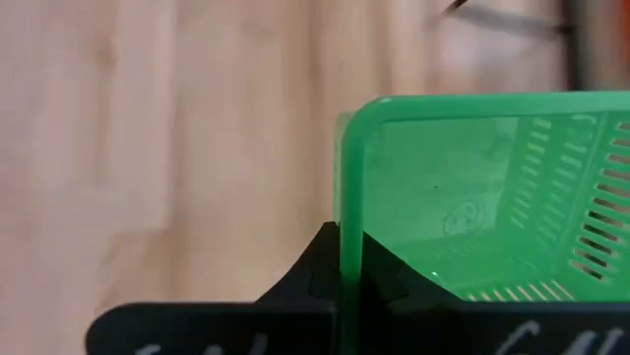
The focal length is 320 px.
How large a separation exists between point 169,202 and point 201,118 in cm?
7.5

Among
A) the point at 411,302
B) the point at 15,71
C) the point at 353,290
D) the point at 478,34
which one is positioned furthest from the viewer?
the point at 478,34

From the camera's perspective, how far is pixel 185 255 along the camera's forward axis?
0.259 m

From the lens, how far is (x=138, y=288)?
0.806ft

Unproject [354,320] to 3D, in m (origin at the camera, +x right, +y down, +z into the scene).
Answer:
(0.010, 0.035, 0.081)

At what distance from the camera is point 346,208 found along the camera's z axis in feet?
0.253

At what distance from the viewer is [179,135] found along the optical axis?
0.267 meters

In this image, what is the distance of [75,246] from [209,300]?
0.350 ft

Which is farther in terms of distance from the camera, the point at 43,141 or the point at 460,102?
the point at 43,141

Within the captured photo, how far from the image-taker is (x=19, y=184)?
0.228 metres

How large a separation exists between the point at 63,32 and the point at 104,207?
0.458ft

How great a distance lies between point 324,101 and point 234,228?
14.7cm

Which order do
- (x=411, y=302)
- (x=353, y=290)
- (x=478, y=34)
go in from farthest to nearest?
1. (x=478, y=34)
2. (x=353, y=290)
3. (x=411, y=302)

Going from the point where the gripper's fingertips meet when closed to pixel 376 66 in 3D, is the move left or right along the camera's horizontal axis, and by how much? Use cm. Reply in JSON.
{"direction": "right", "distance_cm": 5.4}

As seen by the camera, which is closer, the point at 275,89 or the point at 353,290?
the point at 353,290

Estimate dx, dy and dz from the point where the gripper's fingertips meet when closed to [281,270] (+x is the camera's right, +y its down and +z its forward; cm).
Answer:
(-4.1, 6.1, 17.4)

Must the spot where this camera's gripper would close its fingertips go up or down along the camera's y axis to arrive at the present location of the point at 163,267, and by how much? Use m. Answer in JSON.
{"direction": "down", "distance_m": 0.051}

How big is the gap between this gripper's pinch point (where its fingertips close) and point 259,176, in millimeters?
188

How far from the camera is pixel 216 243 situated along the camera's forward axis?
0.268 metres

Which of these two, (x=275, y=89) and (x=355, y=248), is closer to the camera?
(x=355, y=248)

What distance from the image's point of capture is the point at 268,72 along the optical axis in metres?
0.298

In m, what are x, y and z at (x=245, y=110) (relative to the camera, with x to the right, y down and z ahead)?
(-0.062, -0.062, 0.288)

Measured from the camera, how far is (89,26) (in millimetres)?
252

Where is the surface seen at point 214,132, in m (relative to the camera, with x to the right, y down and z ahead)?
(-0.087, -0.041, 0.277)

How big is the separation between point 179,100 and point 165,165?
5.6 cm

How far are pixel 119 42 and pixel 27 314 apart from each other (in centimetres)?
21.2

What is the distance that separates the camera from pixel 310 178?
0.301m
